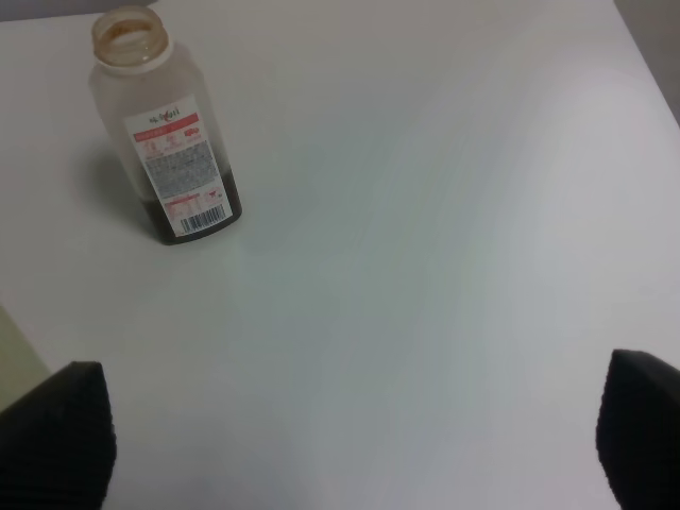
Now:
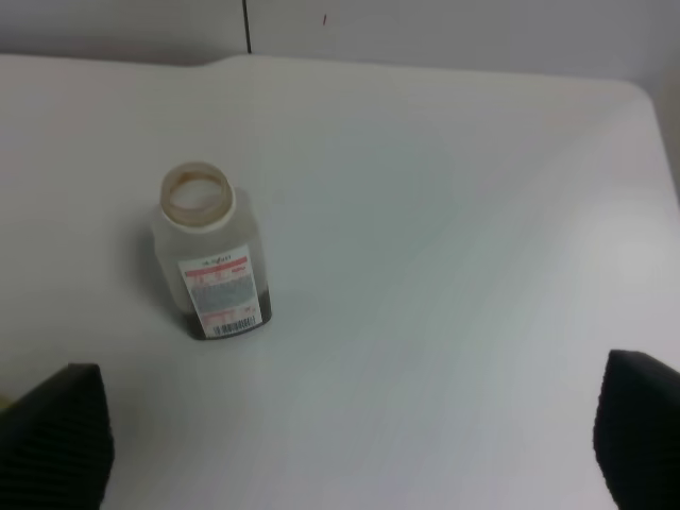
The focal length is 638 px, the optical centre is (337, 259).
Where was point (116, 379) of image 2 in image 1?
[84, 290]
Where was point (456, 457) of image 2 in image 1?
[453, 310]
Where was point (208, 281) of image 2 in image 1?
[161, 148]
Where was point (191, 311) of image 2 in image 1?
[153, 198]
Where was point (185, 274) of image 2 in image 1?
[134, 138]
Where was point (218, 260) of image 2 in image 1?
[166, 116]
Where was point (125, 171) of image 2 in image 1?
[79, 108]
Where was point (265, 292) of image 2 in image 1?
[228, 173]
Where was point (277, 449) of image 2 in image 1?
[263, 329]
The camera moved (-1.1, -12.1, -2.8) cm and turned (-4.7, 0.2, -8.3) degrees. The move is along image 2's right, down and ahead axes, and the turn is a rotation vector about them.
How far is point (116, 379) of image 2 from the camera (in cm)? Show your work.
Same point in image 1: (84, 290)
Lens distortion: small
Without the rotation = (84, 290) rotated by (4.7, -0.2, 8.3) degrees = (83, 201)
Parallax in y = 201 - 379 = -178 px
Pixels from centre = 201 - 259 = -58 px
Depth = (focal length * move down - pixels from centre * move ahead) / parallax = (638 * (-12.1) - (-58) * (-2.8)) / (-178) = (-7719.8 - 162.4) / (-178) = -7882.2 / (-178) = 44.3 cm
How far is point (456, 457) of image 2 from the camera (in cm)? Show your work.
Same point in image 1: (453, 310)
Lens distortion: small
Without the rotation = (453, 310) rotated by (4.7, -0.2, 8.3) degrees = (445, 274)
Parallax in y = 274 - 457 = -183 px
Pixels from centre = 274 - 259 = 15 px
Depth = (focal length * move down - pixels from centre * move ahead) / parallax = (638 * (-12.1) - 15 * (-2.8)) / (-183) = (-7719.8 - (-42)) / (-183) = -7677.8 / (-183) = 42.0 cm
